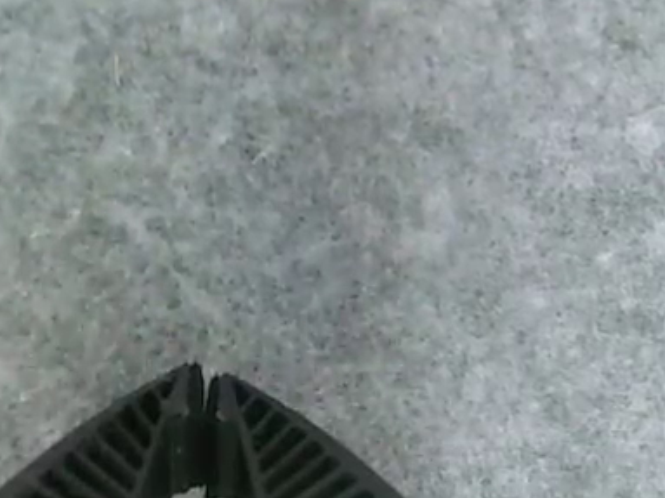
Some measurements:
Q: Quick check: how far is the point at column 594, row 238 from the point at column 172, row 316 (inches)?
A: About 3.6 inches apart.
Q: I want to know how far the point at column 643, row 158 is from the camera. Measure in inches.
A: Somewhere near 7.2 inches.
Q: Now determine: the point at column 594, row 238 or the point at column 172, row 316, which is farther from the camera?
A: The point at column 594, row 238 sits farther back.
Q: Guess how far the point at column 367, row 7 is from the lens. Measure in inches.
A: About 6.3 inches from the camera.
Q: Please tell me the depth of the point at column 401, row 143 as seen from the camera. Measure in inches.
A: Around 6.3 inches.
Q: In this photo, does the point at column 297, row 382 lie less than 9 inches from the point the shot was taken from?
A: yes
